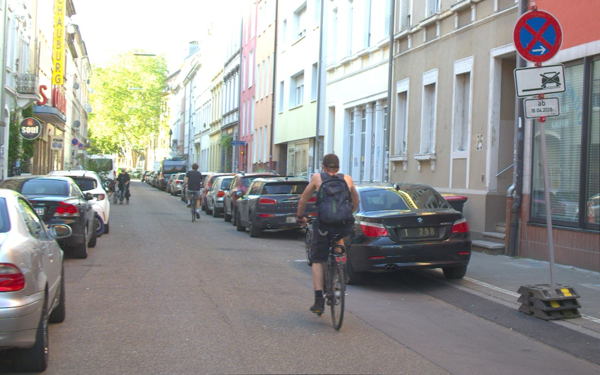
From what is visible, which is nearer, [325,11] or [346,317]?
[346,317]

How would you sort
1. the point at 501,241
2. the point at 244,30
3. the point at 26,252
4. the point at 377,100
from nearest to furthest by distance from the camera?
the point at 26,252
the point at 501,241
the point at 377,100
the point at 244,30

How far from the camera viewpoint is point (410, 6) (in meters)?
28.6

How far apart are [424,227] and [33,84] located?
118 ft

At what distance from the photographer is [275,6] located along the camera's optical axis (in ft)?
181

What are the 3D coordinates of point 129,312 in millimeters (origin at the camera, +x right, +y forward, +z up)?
(-1867, 11844, -1409)

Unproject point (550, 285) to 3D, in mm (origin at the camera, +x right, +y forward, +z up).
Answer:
(3577, 15199, -1433)

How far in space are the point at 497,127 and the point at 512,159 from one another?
2.28 ft

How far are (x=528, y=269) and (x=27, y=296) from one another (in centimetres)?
1147

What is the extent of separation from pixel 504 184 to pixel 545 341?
1021 centimetres

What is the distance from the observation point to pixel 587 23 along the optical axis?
17.2 m

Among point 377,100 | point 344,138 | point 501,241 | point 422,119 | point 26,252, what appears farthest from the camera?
point 344,138

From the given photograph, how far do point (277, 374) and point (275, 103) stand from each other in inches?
1772

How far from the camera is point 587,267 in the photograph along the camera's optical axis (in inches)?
670

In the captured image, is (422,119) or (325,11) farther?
(325,11)

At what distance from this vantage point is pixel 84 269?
16487mm

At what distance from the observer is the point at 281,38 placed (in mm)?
51610

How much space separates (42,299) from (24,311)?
0.96 feet

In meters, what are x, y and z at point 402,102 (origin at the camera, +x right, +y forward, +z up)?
(2.84, 29.02, 2.17)

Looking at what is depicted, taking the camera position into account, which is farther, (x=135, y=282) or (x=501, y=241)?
(x=501, y=241)

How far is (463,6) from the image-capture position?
23403mm

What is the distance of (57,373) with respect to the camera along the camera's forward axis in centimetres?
830

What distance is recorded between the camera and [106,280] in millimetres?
15085
